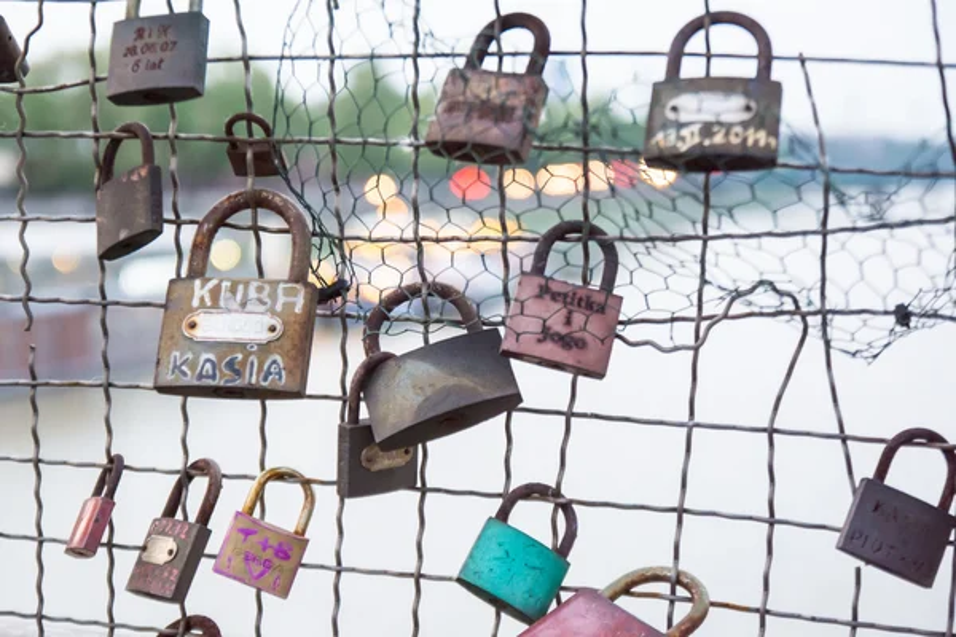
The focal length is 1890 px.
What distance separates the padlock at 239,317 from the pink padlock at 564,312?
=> 0.144 metres
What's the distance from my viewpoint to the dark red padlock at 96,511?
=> 0.908 metres
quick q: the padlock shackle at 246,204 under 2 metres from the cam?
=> yes
